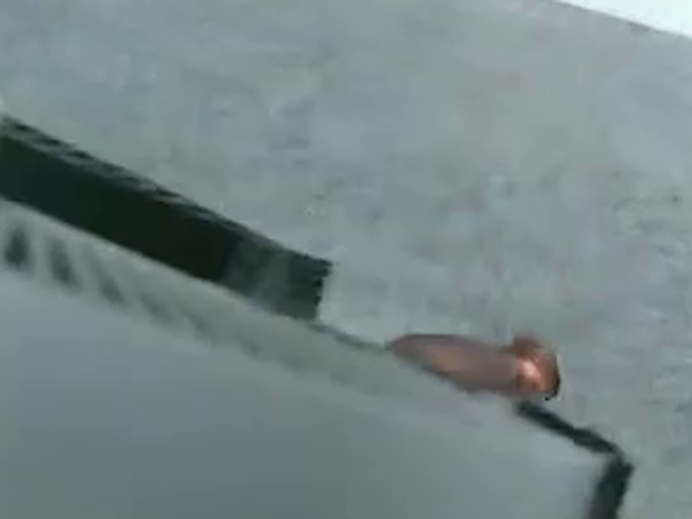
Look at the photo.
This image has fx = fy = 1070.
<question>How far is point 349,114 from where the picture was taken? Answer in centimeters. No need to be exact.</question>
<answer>That's 45 cm.</answer>
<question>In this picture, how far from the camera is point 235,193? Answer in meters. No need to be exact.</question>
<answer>It's 0.40 m away.</answer>
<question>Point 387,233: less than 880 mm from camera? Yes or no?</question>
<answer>yes</answer>
